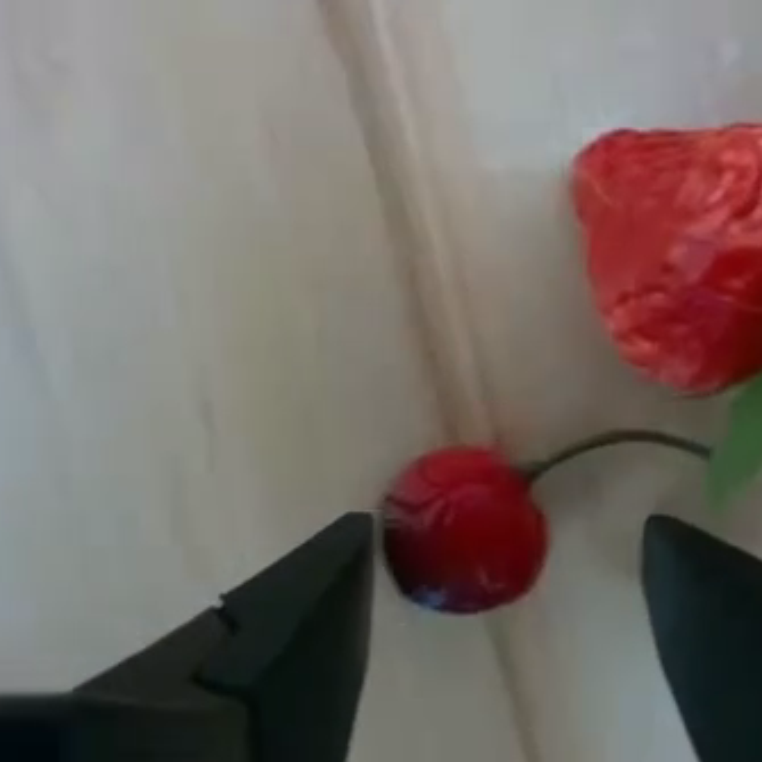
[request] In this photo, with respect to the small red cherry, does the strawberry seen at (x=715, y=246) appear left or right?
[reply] right
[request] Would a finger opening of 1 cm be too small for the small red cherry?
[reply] Yes.
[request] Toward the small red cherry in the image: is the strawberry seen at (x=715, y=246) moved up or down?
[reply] down
